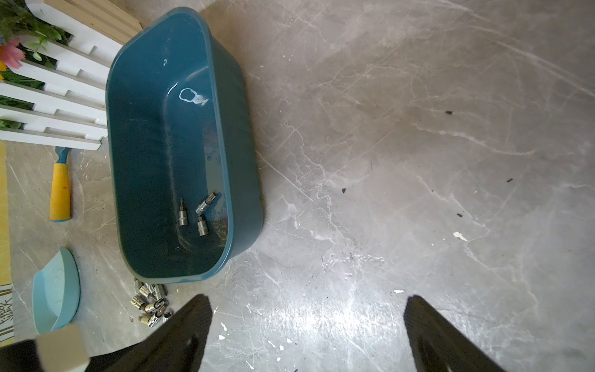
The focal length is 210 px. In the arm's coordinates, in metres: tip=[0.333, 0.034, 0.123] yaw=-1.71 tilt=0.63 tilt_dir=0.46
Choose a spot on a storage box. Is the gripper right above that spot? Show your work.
Storage box: at (141, 129)
Where the gripper would land: (350, 247)
Error right in the picture ≈ -0.263 m
Error up in the picture ≈ 0.126 m
Picture right, in the arm's axes = (cos(yaw), sin(yaw)) = (cos(-1.71), sin(-1.71)) = (-0.139, -0.990)
Picture up, in the arm's axes = (-sin(yaw), cos(yaw)) = (0.990, -0.139)
Move = error right * picture right + error up * picture up = -0.263 * (-0.139, -0.990) + 0.126 * (0.990, -0.139) = (0.161, 0.243) m
Target = tip + move = (0.333, 0.034) + (0.161, 0.243) = (0.494, 0.277) m
Distance to move = sqrt(0.161^2 + 0.243^2) = 0.291 m
Lined up (within 0.02 m)? 0.291 >= 0.02, so no
